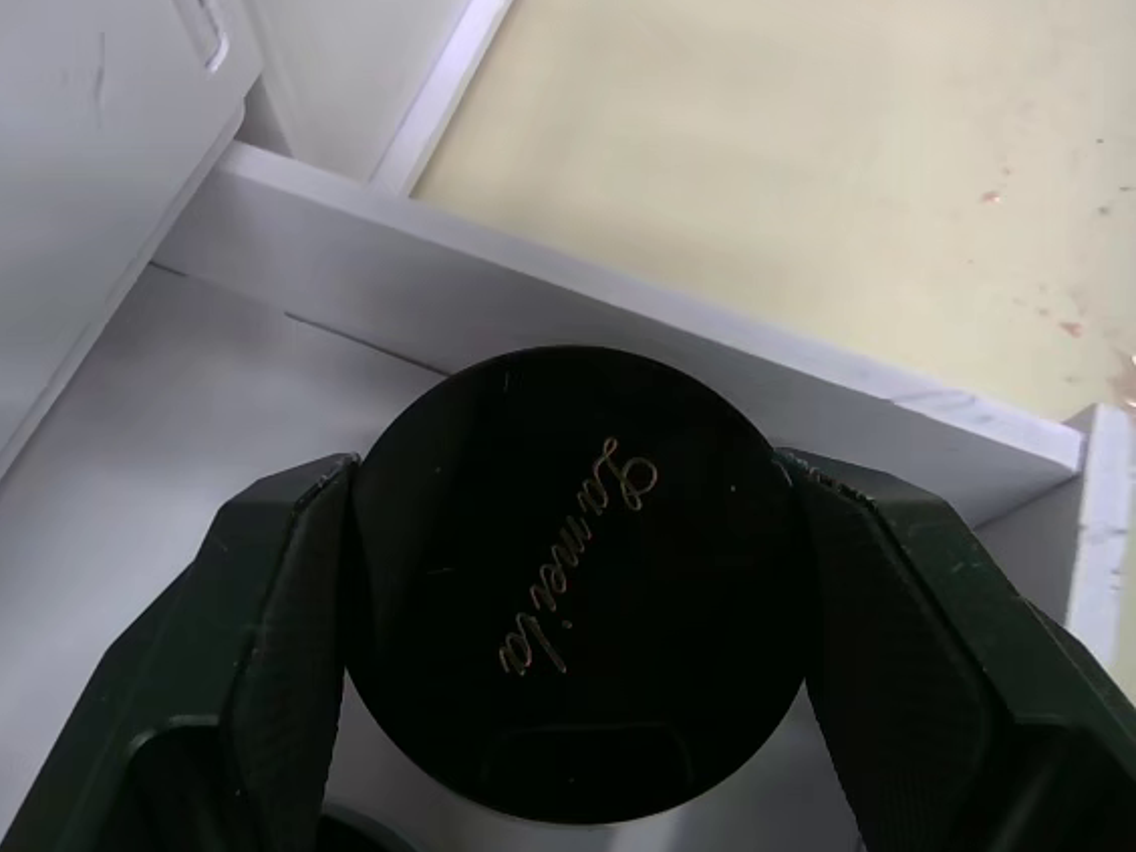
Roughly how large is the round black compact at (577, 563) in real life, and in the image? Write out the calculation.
Real span ≈ 4.7 cm
Edges: (577, 349), (577, 822)
Apparent span = 822 - 349 = 473 px
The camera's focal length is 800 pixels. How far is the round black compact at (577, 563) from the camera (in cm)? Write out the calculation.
Depth = focal length × real span / apparent span = 800 × 4.7 / 473 = 7.9 cm
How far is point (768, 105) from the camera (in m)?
0.18
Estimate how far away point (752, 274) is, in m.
0.16
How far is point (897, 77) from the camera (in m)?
0.18
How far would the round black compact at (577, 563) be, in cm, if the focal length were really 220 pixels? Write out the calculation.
Depth = focal length × real span / apparent span = 220 × 4.7 / 473 = 2.2 cm
